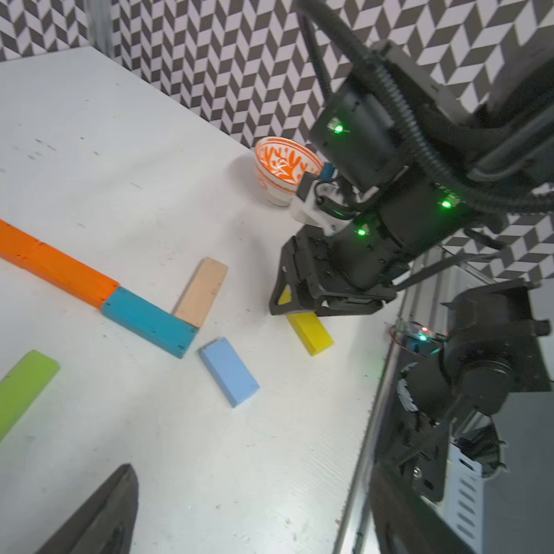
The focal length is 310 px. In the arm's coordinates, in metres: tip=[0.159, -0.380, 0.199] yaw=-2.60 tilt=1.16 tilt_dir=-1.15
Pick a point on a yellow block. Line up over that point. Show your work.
Yellow block: pixel (307, 326)
Going straight down, the gripper lands at: (175, 523)
Offset right in the image ≈ 0.125 m
Offset up in the image ≈ 0.175 m
Image right, in the arm's axes = (cos(yaw), sin(yaw)) = (cos(-2.60), sin(-2.60)) = (-0.857, -0.516)
Image up, in the arm's axes = (-sin(yaw), cos(yaw)) = (0.516, -0.857)
Move = offset right × image right + offset up × image up = 0.125 × (-0.857, -0.516) + 0.175 × (0.516, -0.857) = (-0.017, -0.214) m
New position = tip + move = (0.159, -0.380) + (-0.017, -0.214) = (0.142, -0.594) m
Length of the move = √((-0.017)² + (-0.214)²) = 0.215 m
Lined up to begin with (within 0.02 m)? 0.215 ≥ 0.02, so no
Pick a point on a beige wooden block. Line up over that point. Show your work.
Beige wooden block: pixel (193, 306)
Going straight down, the gripper lands at: (175, 523)
Offset right in the image ≈ -0.004 m
Offset up in the image ≈ 0.175 m
Image right, in the arm's axes = (cos(yaw), sin(yaw)) = (cos(-2.60), sin(-2.60)) = (-0.857, -0.516)
Image up, in the arm's axes = (-sin(yaw), cos(yaw)) = (0.516, -0.857)
Move = offset right × image right + offset up × image up = -0.004 × (-0.857, -0.516) + 0.175 × (0.516, -0.857) = (0.094, -0.148) m
New position = tip + move = (0.159, -0.380) + (0.094, -0.148) = (0.253, -0.528) m
Length of the move = √(0.094² + (-0.148)²) = 0.175 m
Lined up to begin with (within 0.02 m)? 0.175 ≥ 0.02, so no
